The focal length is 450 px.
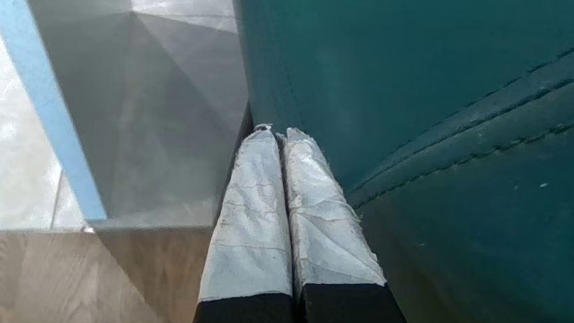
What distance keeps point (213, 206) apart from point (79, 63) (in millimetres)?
383

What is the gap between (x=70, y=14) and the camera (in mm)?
608

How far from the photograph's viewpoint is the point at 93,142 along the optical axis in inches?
28.82

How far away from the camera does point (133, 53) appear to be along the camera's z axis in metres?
1.113

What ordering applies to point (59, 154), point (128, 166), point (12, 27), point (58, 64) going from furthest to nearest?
point (128, 166), point (59, 154), point (58, 64), point (12, 27)

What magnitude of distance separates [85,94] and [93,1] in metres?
0.193

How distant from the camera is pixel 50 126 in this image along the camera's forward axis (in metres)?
0.600

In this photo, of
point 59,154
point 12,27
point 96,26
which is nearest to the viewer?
point 12,27

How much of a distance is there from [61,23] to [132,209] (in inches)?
16.32

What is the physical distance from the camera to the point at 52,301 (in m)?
0.734

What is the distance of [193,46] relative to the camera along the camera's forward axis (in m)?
1.158

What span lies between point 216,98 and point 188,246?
0.388 metres

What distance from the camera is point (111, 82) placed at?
890 millimetres

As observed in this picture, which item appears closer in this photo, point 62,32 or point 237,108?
point 62,32

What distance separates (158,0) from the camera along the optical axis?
1.243m

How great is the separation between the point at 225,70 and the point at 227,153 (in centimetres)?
26.1

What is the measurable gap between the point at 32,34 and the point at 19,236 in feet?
1.566

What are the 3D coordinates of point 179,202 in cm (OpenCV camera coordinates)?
(-22.3, 8.3, 89.6)

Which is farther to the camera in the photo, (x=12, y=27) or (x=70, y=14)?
(x=70, y=14)

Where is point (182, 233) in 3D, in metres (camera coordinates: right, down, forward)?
(-0.208, 0.141, 0.860)

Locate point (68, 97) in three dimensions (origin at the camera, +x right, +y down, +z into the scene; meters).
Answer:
(-0.306, -0.090, 0.591)

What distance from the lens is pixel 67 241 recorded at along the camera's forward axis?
0.799 m

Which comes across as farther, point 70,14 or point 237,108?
point 237,108
